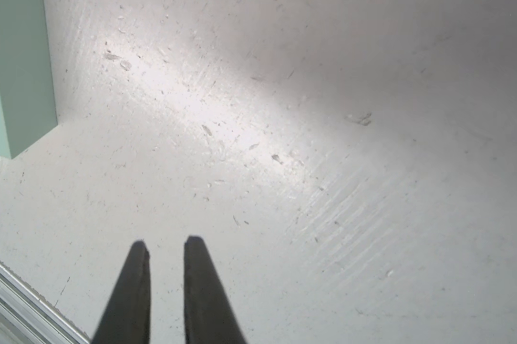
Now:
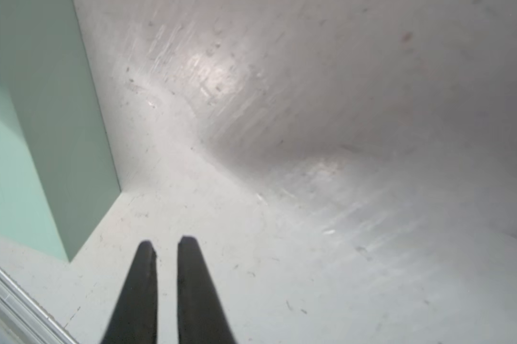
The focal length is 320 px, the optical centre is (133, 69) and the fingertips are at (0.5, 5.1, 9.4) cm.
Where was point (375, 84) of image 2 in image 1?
[264, 30]
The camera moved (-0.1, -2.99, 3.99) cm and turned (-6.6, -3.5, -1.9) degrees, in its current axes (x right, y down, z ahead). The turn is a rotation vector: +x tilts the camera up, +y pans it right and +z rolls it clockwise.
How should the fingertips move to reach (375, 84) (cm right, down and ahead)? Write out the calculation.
Match in image 1: (264, 30)
Lens distortion: small
Without the rotation = (264, 30) rotated by (6.6, 3.5, 1.9) degrees = (292, -5)
Disparity in y = -5 - 84 = -89 px
Pixels from centre = -5 - 69 = -74 px
Depth = (focal length * move down - pixels from centre * move ahead) / disparity = (320 * (-2.99) - (-74) * 3.99) / (-89) = (-956.8 - (-295.26)) / (-89) = -661.54 / (-89) = 7.4 cm
Right of the camera = (x - centre x) * depth / focal length = (375 - 133) * 7.4 / 320 = 5.6 cm
Down from the camera = (y - centre y) * depth / focal length = (84 - 69) * 7.4 / 320 = 0.3 cm
Offset = (right, down, depth) - fingertips = (5.6, 0.3, 7.4) - (0.5, 5.1, 9.4) = (5.1, -4.8, -2.0) cm
Between the fingers? no
